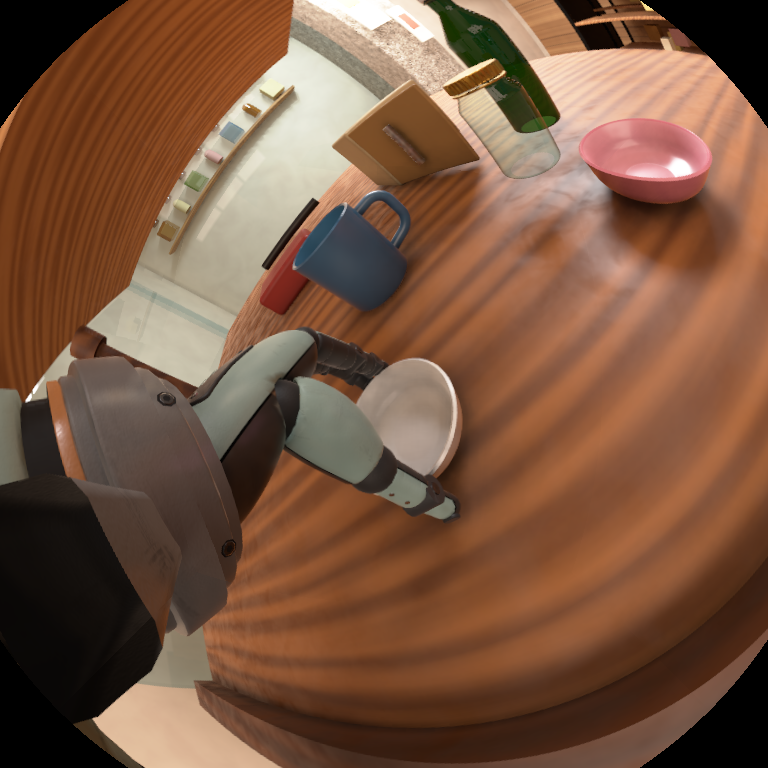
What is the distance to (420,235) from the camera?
26.5 centimetres

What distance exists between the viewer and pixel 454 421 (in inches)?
4.90

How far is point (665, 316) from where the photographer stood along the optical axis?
0.083 meters

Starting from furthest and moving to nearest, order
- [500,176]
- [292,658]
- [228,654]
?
[228,654] > [500,176] > [292,658]

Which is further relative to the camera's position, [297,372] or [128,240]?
[128,240]

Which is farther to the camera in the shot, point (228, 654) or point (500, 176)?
point (228, 654)

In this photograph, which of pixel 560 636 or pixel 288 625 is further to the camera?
pixel 288 625

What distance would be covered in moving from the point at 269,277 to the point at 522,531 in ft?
1.854

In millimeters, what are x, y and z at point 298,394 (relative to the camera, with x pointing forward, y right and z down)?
(78, -25, 3)

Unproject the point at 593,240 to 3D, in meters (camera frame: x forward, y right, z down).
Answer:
(0.123, 0.132, -0.090)

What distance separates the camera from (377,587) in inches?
5.63

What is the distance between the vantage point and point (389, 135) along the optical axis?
25.0 centimetres

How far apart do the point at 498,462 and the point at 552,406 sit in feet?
0.127

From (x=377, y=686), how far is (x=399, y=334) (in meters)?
0.267

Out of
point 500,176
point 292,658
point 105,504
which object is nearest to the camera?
point 105,504

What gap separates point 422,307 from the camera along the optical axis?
0.217 metres

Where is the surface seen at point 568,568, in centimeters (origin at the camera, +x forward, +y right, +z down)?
(8.2, 7.9, 7.9)

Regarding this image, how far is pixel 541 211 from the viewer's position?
0.160m

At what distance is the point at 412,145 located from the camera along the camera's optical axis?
0.263 metres

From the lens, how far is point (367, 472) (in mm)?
87

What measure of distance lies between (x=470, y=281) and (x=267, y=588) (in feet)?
1.149

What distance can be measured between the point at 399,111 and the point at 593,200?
240mm

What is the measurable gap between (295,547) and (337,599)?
0.242 ft
